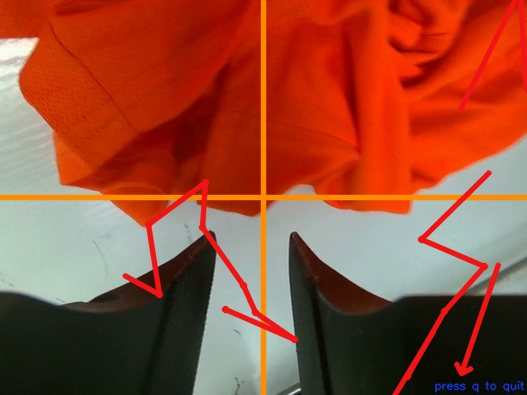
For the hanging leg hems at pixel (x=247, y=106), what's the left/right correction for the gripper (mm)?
left: 1 millimeter
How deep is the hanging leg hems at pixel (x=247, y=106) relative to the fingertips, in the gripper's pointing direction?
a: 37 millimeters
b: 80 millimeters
a
